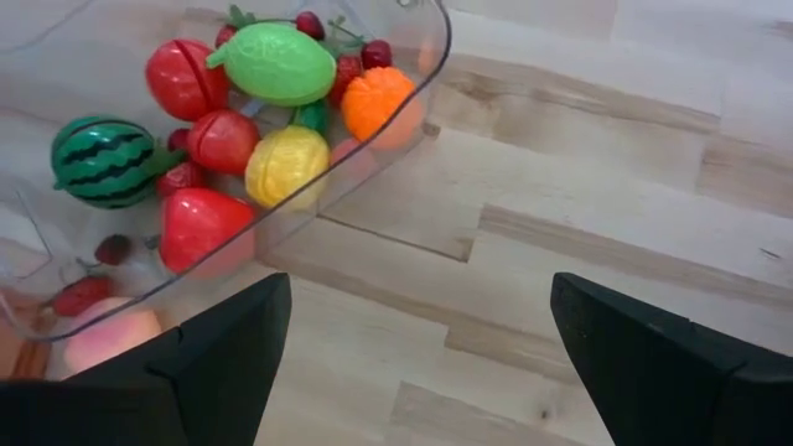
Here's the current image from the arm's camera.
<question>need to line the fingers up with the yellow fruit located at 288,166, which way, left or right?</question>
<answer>left</answer>
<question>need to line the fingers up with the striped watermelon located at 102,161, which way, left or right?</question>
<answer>left</answer>
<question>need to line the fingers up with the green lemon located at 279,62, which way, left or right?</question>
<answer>left</answer>
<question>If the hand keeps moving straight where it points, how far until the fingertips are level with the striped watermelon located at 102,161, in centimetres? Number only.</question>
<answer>14.9</answer>
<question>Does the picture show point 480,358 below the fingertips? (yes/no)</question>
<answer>Yes.</answer>
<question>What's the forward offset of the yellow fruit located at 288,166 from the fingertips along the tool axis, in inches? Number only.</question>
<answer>5.8</answer>
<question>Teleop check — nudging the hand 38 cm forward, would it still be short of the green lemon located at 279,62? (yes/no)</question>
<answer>No.</answer>
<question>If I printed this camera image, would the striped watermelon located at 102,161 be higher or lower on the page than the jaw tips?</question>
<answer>Higher.</answer>
